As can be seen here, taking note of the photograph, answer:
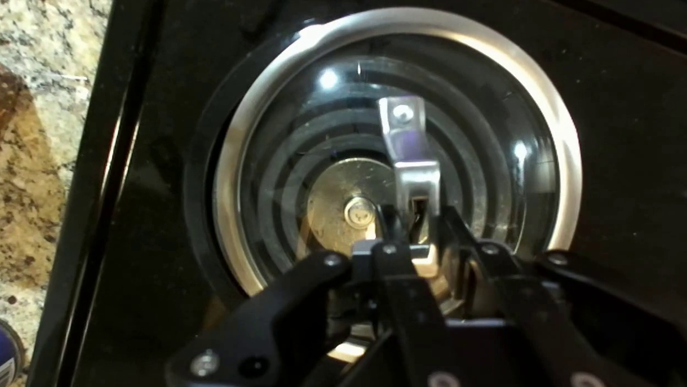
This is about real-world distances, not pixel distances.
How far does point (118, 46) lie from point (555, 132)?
0.680 feet

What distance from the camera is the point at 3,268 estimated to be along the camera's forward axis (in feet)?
0.93

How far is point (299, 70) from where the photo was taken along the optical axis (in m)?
0.19

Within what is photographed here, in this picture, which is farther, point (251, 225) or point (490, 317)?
point (251, 225)

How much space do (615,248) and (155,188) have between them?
246 millimetres

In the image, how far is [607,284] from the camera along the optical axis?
0.11 m

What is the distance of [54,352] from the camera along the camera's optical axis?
0.23 m

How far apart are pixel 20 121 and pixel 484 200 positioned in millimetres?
289

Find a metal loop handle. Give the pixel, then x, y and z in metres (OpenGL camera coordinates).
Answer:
[413, 144], at (0.029, 0.021, -0.168)

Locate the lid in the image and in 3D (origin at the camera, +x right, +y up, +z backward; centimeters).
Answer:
(332, 121), at (-0.5, 3.4, -19.3)

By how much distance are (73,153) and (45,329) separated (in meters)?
0.11

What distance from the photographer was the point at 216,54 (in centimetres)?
19.9

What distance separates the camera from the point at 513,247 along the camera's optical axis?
0.663ft

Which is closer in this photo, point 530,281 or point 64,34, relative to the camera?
point 530,281

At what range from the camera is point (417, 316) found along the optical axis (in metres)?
0.09

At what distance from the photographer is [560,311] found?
0.303 ft

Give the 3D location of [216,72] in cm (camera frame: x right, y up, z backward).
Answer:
(-6.2, 6.0, -20.0)

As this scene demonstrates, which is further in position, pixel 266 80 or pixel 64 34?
pixel 64 34

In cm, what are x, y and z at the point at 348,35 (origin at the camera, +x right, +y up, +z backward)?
(0.2, 7.1, -18.1)
